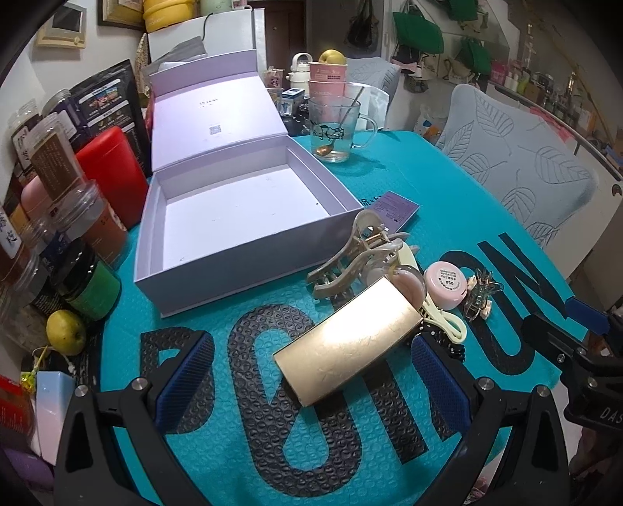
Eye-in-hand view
Please tell me the depth of the surface at (323,172) as seen from the camera. Measure in centimetres. No need to be exact. -> 27 centimeters
What's the range from the camera to the surface at (273,441) in centimetres? No need to be exact. -> 14 centimeters
which one is more distant the surface at (389,448) or the surface at (341,121) -> The surface at (341,121)
What's the range from the camera to the surface at (224,385) in centimetres? No need to be exact. -> 17 centimeters
Which lies at the greater depth: the surface at (343,383) or the surface at (168,334)? -> The surface at (168,334)
